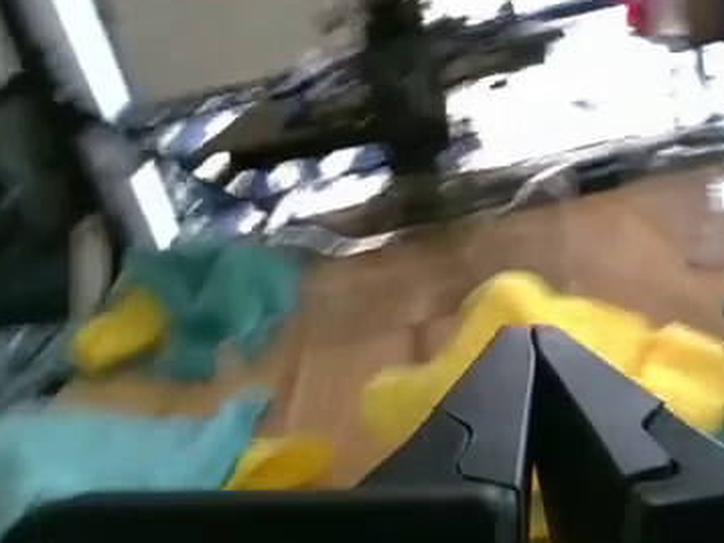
> Which one is farther, camera-wise: the spot at <282, 341> or the spot at <33, 130>?
the spot at <33, 130>
> Which one is farther, camera-wise: the spot at <94, 53> or the spot at <469, 254>?
the spot at <94, 53>
> Which one is farther, camera-wise: the spot at <366, 290> or the spot at <394, 394>?
the spot at <366, 290>
> Depth reading at the spot at <601, 205>? I need it in centimeters. A rough figure will do.
approximately 69 cm
> Tell me how far it is between the spot at <94, 53> and the spot at <394, 394>. I need it in centimeters. A rough figure will do.
approximately 307 cm
> How far would I have to move to get from the spot at <282, 341> to the spot at <469, 254> in a straight line? I need it in centimeters. A rough figure will do.
approximately 21 cm
